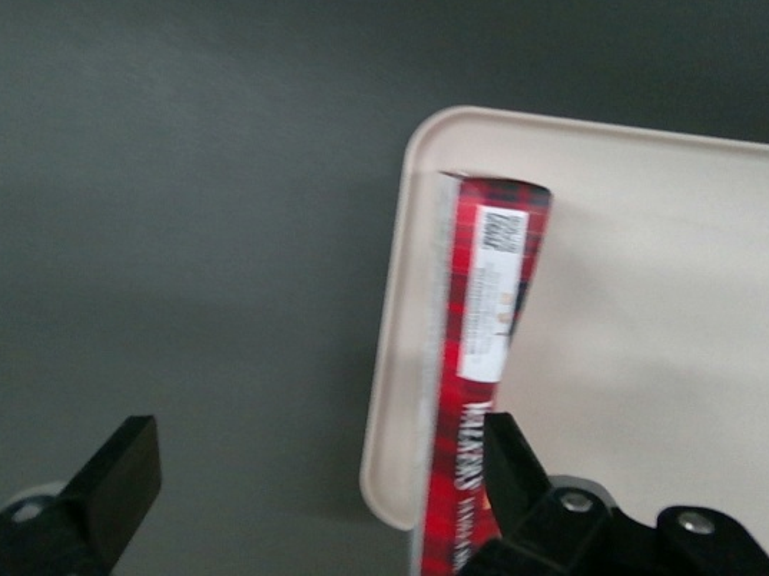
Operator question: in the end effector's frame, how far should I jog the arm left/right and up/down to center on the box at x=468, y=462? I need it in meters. 0.061 m right and 0.057 m down
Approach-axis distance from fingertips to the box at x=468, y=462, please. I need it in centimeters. 6.9 cm
